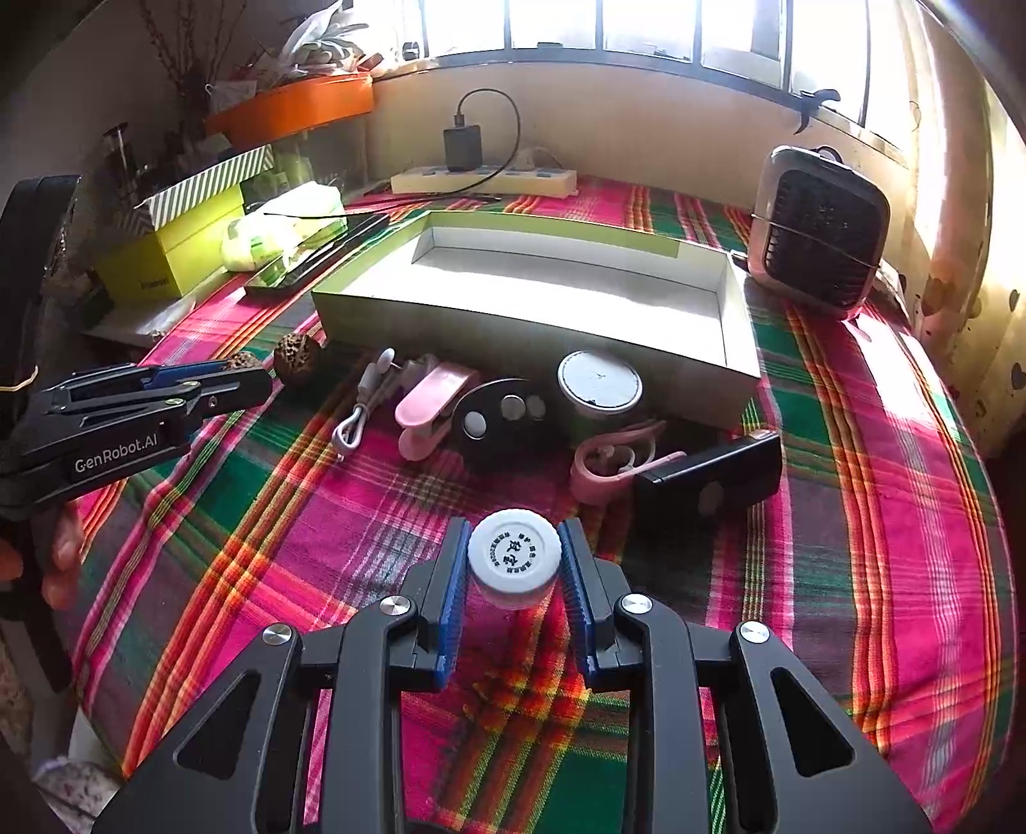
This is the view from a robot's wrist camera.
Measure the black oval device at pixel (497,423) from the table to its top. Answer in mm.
26

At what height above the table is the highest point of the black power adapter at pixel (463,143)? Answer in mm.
94

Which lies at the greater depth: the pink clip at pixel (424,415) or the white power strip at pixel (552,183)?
white power strip

